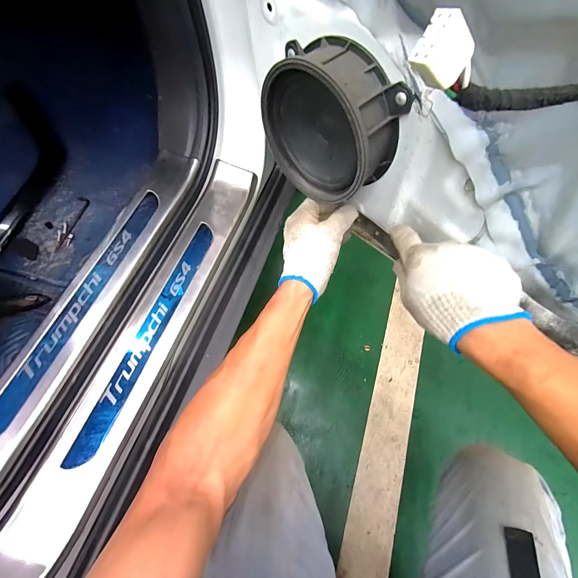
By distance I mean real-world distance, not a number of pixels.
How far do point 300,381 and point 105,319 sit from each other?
1.748 feet

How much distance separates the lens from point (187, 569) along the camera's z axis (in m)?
0.23

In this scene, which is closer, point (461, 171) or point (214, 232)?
point (461, 171)

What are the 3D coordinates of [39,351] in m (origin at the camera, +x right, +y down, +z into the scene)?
(-0.310, 0.077, 0.396)

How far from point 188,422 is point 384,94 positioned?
362 mm

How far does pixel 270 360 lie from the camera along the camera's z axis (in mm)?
339

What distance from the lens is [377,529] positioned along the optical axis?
2.202 ft

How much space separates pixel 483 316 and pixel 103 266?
0.47 meters

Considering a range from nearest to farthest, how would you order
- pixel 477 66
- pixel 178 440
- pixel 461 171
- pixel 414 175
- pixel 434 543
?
pixel 477 66 → pixel 178 440 → pixel 461 171 → pixel 414 175 → pixel 434 543

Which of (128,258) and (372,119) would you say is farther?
(128,258)

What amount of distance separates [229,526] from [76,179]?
2.292ft

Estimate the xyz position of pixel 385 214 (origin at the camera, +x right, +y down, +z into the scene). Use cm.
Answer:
(12.5, -9.7, 41.4)

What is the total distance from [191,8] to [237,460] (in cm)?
55.2

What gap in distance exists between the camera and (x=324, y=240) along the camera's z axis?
0.38 metres

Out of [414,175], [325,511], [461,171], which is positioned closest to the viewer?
[461,171]

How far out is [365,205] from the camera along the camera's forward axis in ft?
1.41

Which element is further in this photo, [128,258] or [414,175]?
[128,258]

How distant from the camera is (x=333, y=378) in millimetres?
830

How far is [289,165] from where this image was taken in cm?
42.6

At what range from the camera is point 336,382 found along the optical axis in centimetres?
82.3

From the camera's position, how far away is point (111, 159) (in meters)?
0.70

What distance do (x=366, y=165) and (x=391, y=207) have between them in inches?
3.83

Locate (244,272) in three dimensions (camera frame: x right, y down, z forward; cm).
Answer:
(-8.5, -3.2, 61.0)
